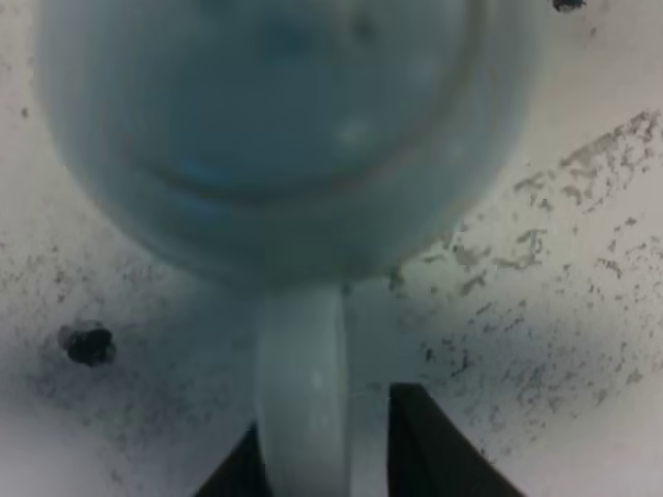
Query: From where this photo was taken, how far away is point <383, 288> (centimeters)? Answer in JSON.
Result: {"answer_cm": 15.3}
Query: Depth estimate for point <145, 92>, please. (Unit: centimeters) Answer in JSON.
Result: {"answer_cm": 14.4}
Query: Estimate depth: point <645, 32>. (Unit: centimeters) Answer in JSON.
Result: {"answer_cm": 14.8}
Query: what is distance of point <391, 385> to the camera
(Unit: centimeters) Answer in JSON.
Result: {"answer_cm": 15.6}
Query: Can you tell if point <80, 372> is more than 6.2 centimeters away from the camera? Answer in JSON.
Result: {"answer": true}
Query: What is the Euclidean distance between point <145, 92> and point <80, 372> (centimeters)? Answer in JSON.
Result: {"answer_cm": 6.8}
